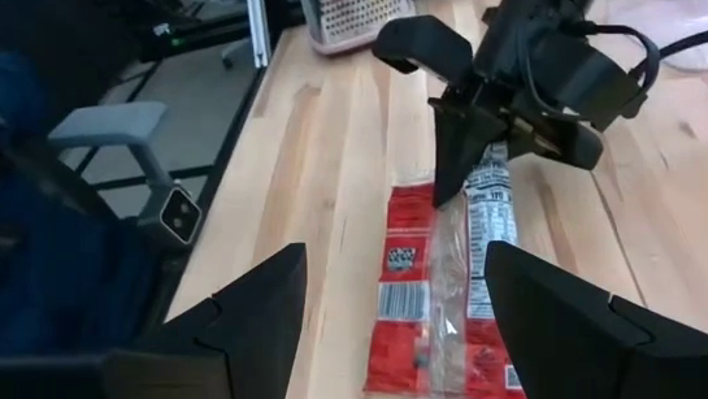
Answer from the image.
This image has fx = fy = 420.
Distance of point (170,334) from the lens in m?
0.063 metres.
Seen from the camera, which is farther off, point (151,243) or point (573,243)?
Point (151,243).
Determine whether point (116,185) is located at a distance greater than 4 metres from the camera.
No.
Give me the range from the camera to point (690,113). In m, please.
0.351 metres.
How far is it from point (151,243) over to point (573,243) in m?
0.356 metres.
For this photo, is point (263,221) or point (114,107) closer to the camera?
Point (263,221).
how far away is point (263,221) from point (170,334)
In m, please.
0.351 metres.
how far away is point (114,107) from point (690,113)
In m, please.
0.892 metres.
